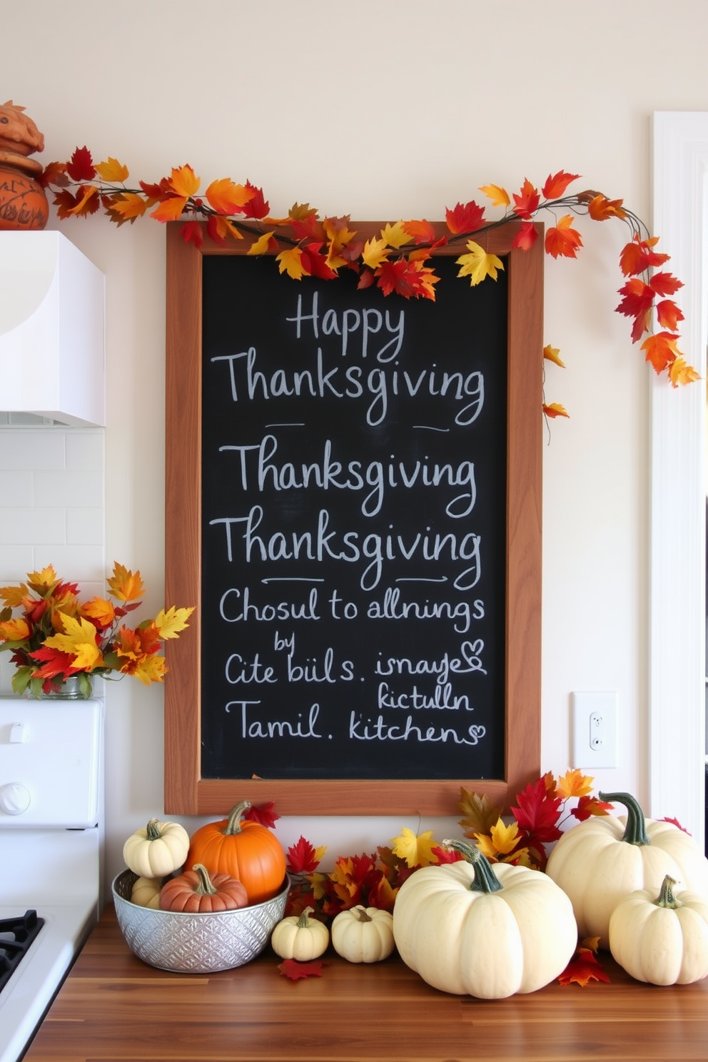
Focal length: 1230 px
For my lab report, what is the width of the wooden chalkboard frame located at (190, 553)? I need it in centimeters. approx. 58.9 cm
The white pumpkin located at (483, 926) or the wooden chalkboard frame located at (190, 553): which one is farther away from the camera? the wooden chalkboard frame
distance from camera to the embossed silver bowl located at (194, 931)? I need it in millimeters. approx. 1738 mm
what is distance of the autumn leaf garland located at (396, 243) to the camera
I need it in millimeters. approx. 1887 mm
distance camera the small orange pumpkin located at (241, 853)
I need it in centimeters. approx. 182.0 cm
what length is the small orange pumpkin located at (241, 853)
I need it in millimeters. approx. 149 mm
